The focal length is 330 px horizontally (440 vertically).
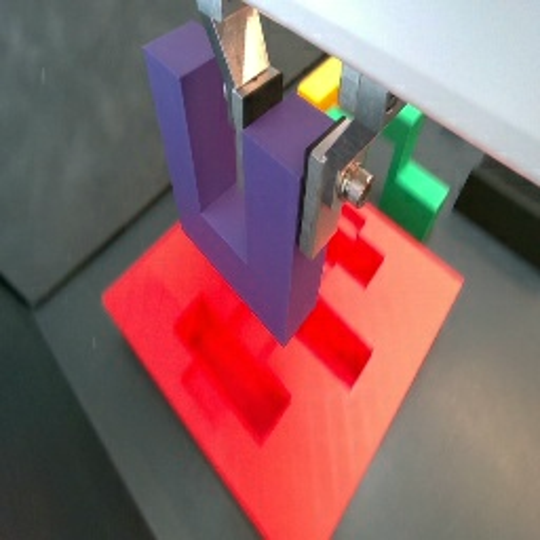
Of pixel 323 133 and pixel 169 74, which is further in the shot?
pixel 169 74

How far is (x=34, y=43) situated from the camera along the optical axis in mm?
329

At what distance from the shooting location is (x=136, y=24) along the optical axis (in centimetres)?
38.0

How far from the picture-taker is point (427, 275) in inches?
11.68

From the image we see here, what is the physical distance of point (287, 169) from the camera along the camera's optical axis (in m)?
0.118

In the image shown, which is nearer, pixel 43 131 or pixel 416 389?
pixel 416 389

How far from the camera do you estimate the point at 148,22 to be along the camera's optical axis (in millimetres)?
388

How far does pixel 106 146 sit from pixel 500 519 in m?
0.459

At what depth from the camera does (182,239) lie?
31.6 cm

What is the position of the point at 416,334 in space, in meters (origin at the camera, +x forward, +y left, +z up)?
(0.272, -0.127, -0.038)

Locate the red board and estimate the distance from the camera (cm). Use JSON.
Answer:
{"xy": [338, 454], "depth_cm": 23.3}

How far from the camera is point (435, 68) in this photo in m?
0.061

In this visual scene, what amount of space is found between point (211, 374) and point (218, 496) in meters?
0.076

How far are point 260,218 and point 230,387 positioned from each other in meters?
0.183

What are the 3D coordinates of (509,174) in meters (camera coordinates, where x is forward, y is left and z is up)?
(0.399, -0.300, 0.090)

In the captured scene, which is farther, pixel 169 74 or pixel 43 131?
pixel 43 131

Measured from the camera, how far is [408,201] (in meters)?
0.363

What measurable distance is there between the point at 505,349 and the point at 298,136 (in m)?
0.314
